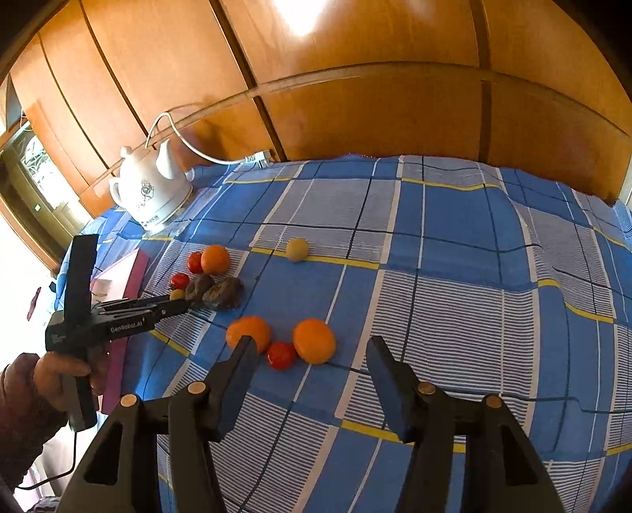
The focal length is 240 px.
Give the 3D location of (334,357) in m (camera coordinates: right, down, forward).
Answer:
(0.020, 0.072, 0.204)

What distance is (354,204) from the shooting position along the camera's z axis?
30.9cm

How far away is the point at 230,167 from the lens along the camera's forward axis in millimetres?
495

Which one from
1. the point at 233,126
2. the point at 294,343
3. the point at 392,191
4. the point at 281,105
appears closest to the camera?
the point at 294,343

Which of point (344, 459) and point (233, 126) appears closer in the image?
point (344, 459)

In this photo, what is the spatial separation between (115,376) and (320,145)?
0.508 m

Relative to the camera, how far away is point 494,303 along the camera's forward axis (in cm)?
18.3

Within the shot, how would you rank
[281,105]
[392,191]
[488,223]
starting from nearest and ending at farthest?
[488,223], [392,191], [281,105]

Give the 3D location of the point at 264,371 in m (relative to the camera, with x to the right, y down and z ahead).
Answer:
(-0.044, 0.090, 0.212)

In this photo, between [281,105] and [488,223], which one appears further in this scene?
[281,105]

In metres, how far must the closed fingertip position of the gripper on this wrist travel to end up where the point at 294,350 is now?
0.083

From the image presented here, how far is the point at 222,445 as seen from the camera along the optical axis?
172 millimetres

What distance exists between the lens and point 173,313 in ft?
0.801

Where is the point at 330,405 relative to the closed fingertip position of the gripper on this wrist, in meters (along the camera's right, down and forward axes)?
(0.014, 0.070, 0.049)

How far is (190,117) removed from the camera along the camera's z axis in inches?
16.41

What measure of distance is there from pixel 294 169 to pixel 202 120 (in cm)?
25.9

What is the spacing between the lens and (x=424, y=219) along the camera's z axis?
263 mm

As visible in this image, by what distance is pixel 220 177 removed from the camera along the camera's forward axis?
0.483m

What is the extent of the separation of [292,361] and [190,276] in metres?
0.206

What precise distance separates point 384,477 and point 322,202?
32.6 cm

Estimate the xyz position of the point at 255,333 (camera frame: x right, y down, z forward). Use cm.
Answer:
(-4.9, 5.1, 20.6)

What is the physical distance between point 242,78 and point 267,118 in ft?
0.333

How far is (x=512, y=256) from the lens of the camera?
0.638 ft

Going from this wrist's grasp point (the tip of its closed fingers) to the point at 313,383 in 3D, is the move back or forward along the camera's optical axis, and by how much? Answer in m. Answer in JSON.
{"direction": "forward", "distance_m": 0.065}

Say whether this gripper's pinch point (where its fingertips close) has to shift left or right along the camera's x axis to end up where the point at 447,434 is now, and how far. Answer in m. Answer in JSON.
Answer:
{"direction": "right", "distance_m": 0.038}

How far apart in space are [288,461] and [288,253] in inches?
8.39

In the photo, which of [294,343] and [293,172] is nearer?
[294,343]
